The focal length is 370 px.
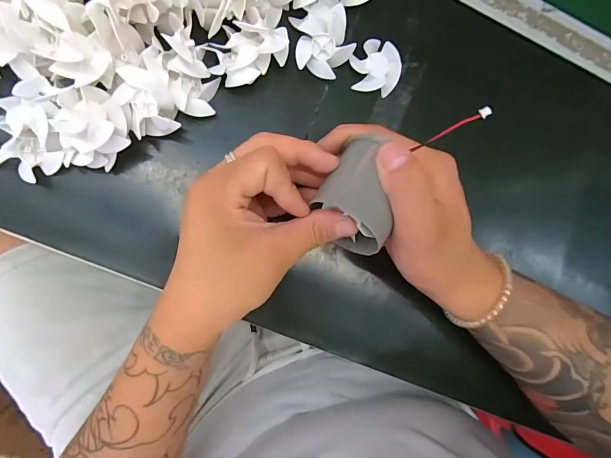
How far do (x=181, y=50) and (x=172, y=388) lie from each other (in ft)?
0.71

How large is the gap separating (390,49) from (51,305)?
0.39 m

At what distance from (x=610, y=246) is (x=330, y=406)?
292mm

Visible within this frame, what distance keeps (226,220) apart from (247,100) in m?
0.12

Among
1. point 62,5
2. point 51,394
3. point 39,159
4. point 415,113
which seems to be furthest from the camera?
point 51,394

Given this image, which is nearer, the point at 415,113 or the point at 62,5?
the point at 62,5

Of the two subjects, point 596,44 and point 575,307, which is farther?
point 596,44

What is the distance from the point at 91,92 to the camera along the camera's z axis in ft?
0.73

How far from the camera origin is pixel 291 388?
348 mm

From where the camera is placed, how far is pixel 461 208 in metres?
0.22

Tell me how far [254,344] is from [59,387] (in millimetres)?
196

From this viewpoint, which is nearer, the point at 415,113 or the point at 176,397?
the point at 176,397

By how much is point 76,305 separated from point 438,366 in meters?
0.35

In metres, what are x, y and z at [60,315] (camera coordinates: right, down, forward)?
(-0.249, 0.087, 0.360)

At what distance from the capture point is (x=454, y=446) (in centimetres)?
27.8

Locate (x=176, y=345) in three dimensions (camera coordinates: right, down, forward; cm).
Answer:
(-7.9, 7.1, 22.0)

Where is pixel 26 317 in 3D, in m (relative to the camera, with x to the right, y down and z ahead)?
(-0.280, 0.089, 0.354)

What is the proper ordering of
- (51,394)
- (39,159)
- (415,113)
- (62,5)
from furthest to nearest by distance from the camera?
(51,394), (415,113), (39,159), (62,5)

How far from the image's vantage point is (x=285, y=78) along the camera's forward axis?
0.920ft

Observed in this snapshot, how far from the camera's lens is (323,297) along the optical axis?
291 millimetres

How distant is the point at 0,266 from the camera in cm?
36.5

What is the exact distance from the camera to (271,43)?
253 millimetres

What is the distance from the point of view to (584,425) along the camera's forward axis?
26.8cm
